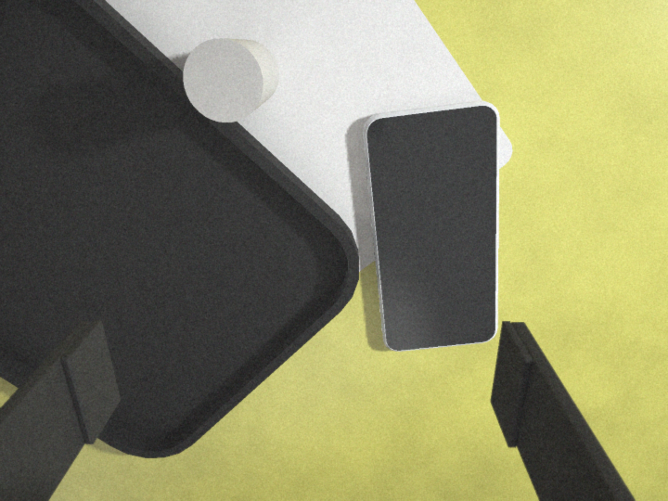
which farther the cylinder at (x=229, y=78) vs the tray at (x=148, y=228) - the tray
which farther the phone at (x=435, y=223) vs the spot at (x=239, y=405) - the spot at (x=239, y=405)
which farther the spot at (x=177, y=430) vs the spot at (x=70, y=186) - the spot at (x=177, y=430)
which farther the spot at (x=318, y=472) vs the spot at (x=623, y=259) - the spot at (x=318, y=472)
